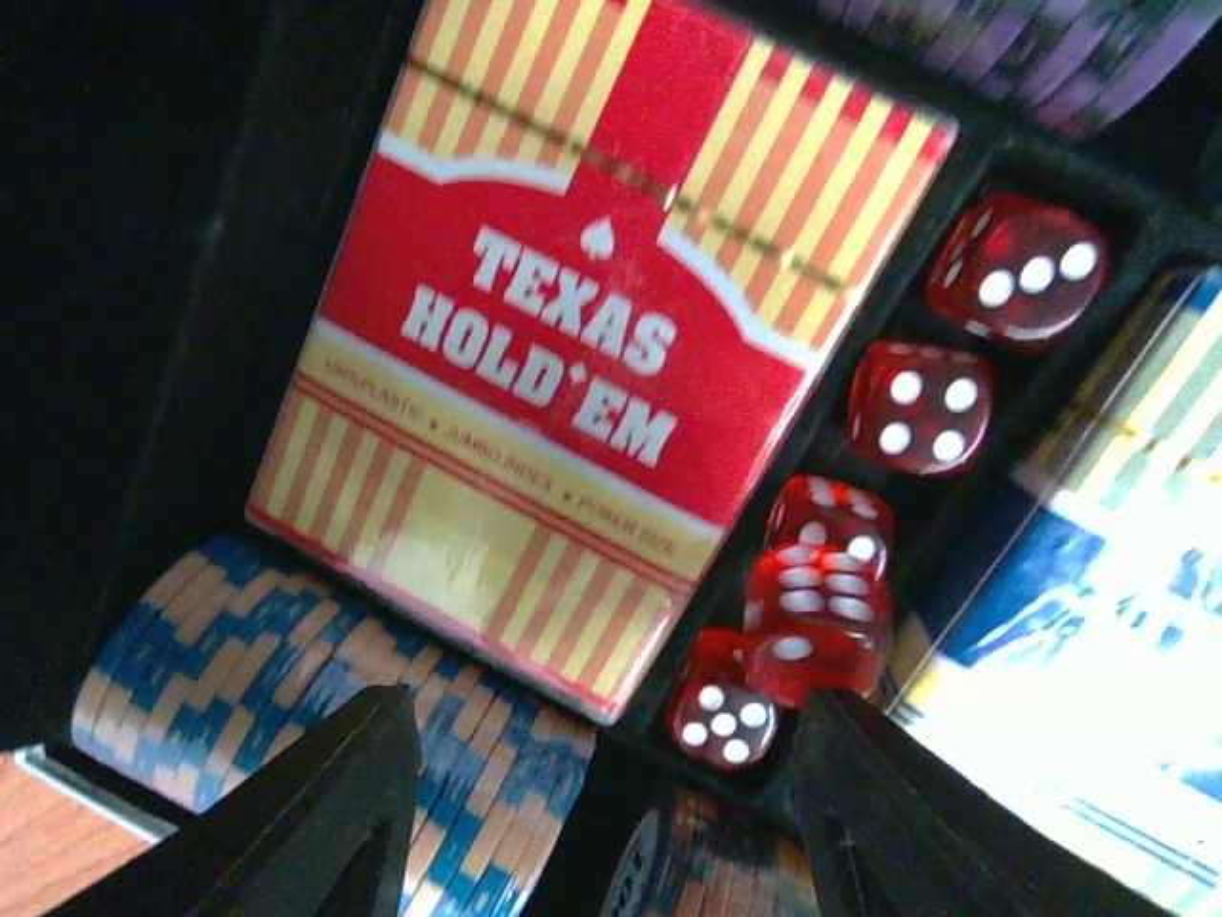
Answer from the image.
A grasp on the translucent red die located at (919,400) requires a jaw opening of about 0.7 inches.
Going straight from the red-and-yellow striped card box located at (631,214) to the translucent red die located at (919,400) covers 1.8 inches.
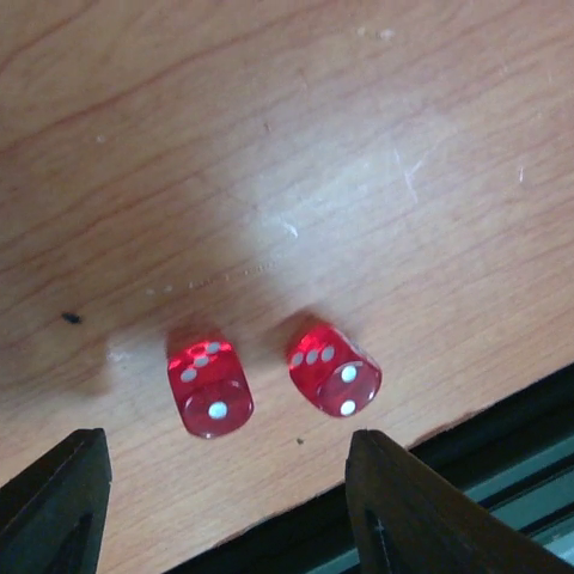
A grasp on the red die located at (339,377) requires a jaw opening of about 0.9 inches.
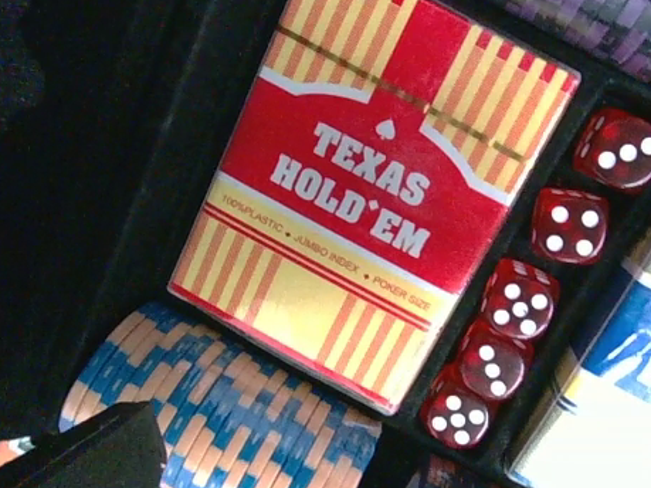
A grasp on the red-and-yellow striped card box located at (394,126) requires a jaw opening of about 2.5 inches.
